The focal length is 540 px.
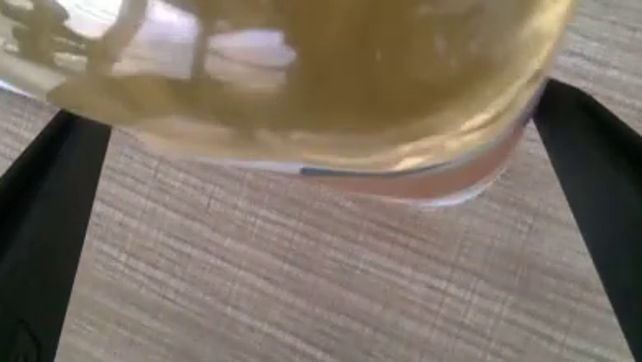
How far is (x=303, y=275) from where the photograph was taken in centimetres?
17.0

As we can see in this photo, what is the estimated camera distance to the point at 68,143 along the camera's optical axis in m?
0.095

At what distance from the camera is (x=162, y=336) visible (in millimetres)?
180

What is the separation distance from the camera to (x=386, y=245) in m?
0.165

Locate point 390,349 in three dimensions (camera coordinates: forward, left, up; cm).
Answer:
(16.4, -2.0, -4.9)

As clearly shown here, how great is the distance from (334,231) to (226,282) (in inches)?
1.56

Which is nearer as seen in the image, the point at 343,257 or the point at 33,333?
the point at 33,333

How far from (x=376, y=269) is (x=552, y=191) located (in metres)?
0.054

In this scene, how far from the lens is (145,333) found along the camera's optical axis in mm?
182

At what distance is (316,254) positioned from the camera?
0.556 ft

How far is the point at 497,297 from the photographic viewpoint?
0.158m

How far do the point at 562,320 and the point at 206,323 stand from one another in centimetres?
10.6

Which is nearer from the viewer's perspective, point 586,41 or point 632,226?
point 632,226

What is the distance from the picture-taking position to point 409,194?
0.164 metres

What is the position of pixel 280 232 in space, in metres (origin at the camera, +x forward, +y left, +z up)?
(0.172, 0.013, -0.016)

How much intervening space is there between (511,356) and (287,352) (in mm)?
64

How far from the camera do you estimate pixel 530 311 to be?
15.7 cm

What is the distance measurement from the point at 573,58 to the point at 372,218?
0.073 meters

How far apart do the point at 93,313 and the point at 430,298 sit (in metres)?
0.115

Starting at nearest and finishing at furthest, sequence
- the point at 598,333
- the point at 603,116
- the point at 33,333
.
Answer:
1. the point at 33,333
2. the point at 603,116
3. the point at 598,333

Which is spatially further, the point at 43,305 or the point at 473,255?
the point at 473,255

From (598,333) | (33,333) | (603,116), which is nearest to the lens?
(33,333)

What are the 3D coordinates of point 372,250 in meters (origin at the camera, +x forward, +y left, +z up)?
(0.166, -0.015, -0.021)
